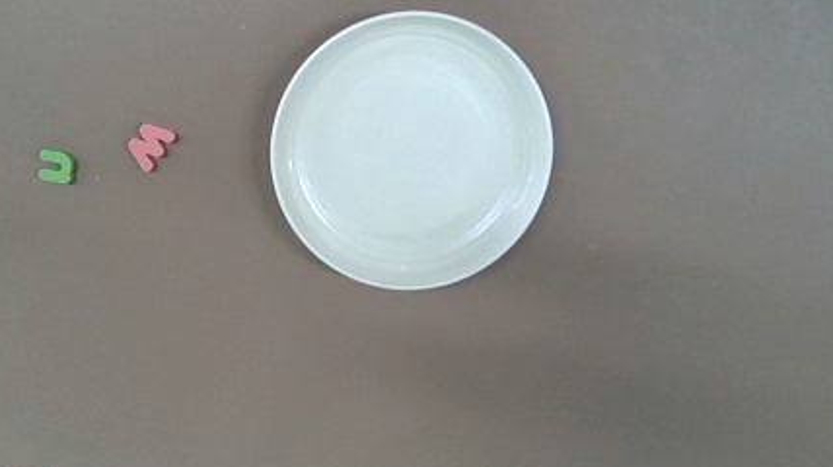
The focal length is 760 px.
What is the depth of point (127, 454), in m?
0.619
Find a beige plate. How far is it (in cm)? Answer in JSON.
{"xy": [409, 148], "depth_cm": 54.8}
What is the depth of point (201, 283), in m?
0.582
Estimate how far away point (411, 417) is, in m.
0.604
